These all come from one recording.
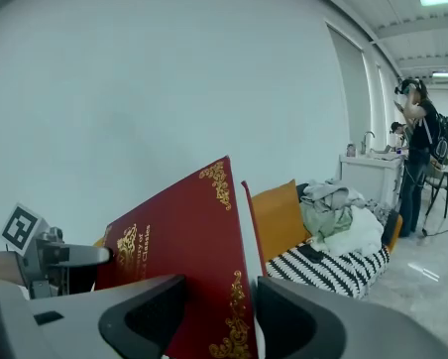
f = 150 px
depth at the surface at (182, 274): 103 millimetres
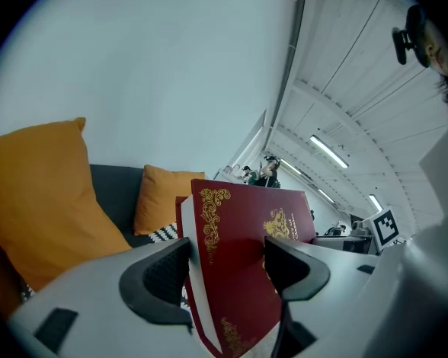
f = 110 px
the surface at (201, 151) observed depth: 1021 millimetres
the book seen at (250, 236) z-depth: 107 millimetres
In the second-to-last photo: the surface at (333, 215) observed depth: 723 millimetres
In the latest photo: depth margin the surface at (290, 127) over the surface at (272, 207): 2769 millimetres
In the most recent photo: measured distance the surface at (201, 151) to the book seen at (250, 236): 992 millimetres
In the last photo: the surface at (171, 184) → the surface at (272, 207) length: 551 millimetres
